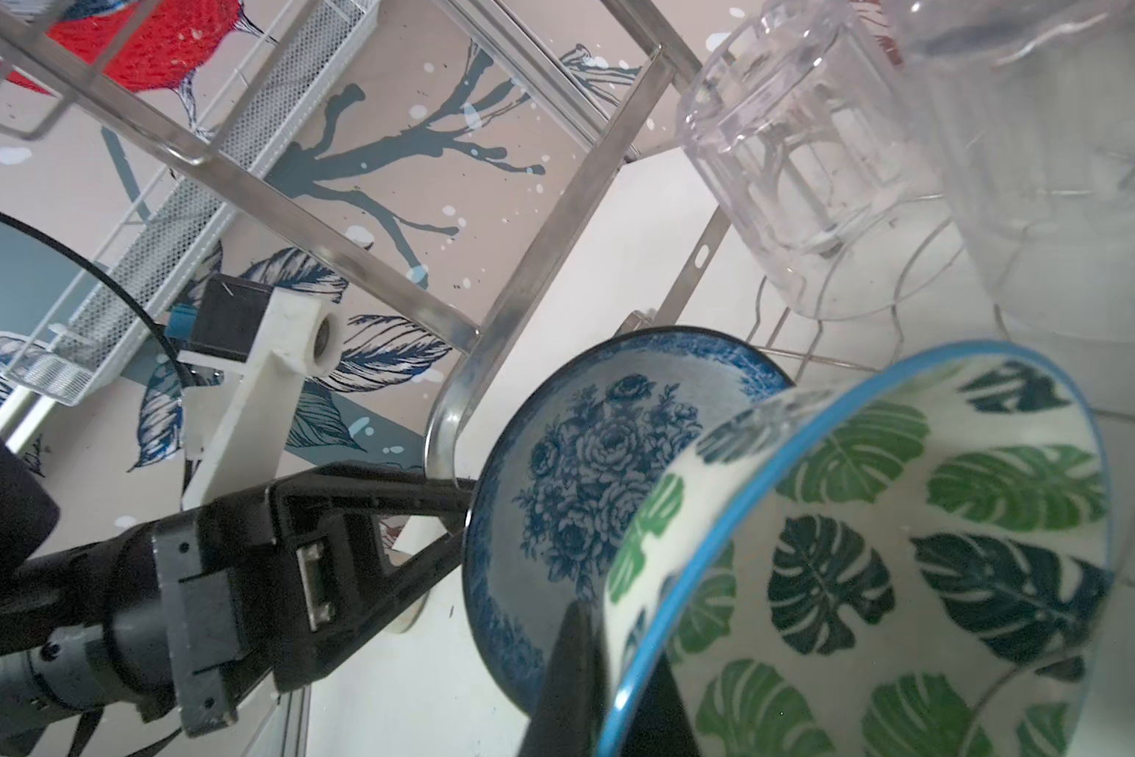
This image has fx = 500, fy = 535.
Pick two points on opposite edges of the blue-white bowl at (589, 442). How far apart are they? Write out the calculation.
True span ≈ 10.4 cm
Edges: (471, 627), (707, 330)
Span in pixels = √((707 - 471)² + (627 - 330)²) = 379 px
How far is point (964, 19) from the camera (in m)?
0.108
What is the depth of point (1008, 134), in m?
0.118
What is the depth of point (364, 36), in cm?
53.4
